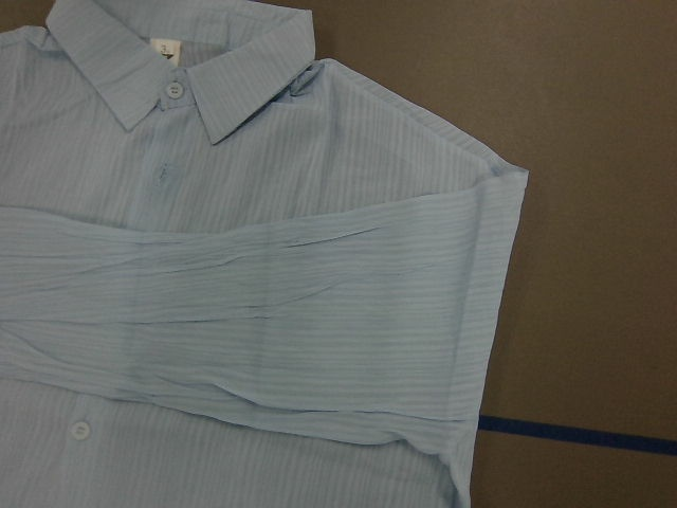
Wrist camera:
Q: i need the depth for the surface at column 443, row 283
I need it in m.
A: 0.346 metres
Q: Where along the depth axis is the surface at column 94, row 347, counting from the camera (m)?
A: 0.345 metres
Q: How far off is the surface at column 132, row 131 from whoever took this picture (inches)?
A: 14.7 inches
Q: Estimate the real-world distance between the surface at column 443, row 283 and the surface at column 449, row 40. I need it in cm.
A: 19.0 centimetres
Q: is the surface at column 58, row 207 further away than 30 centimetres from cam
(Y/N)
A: Y
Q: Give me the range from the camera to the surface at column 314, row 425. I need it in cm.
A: 33.2 centimetres
